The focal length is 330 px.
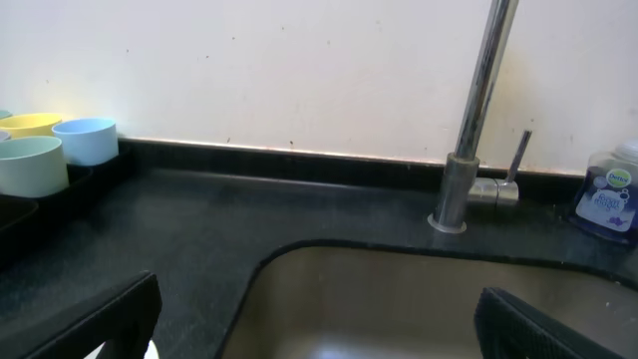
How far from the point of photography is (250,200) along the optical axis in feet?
1.484

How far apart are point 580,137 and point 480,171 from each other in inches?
5.69

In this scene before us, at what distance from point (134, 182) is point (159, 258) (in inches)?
7.63

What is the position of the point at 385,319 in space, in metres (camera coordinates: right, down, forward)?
(0.080, 0.162, 0.385)

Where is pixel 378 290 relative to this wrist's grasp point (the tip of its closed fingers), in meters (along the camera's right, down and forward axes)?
(0.071, 0.092, 0.286)

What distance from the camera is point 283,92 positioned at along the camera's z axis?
1.554 feet

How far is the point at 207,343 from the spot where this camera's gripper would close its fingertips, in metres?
0.202

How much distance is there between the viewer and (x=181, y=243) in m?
0.365

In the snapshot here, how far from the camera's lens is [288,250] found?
362 mm

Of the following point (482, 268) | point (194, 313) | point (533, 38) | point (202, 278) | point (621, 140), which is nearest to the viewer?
point (194, 313)

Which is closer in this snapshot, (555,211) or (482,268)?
(482,268)

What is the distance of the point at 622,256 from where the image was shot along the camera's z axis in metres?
0.379

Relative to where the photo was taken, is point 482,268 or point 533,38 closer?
point 482,268

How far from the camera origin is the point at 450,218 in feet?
1.319

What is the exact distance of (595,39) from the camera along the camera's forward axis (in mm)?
412

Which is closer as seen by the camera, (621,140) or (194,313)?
(194,313)

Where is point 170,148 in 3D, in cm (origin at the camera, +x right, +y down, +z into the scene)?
(-22.8, -5.4, 50.6)

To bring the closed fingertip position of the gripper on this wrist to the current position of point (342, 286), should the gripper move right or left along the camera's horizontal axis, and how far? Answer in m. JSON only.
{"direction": "right", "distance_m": 0.029}

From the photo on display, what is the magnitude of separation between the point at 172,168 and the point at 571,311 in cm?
55.9

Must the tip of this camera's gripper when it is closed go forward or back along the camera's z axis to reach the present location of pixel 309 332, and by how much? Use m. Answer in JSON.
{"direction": "forward", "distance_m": 0.258}

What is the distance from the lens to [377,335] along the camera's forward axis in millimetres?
388

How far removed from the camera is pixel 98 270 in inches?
12.75

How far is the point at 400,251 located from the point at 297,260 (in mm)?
118

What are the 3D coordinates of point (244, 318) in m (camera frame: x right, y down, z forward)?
(-0.064, 0.120, 0.288)

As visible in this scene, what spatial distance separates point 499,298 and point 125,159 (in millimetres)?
535

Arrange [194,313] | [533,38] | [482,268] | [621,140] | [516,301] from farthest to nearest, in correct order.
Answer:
[621,140] → [533,38] → [482,268] → [194,313] → [516,301]
